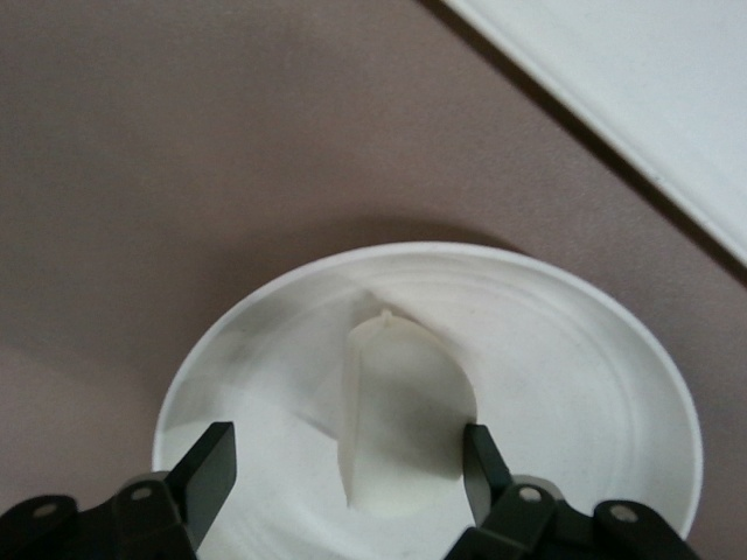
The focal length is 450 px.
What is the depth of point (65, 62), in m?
0.14
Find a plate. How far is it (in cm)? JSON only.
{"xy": [585, 372], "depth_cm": 16.9}
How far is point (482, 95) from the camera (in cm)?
14.4
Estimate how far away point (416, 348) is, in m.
0.15
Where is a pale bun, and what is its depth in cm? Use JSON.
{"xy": [403, 421], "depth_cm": 15.0}
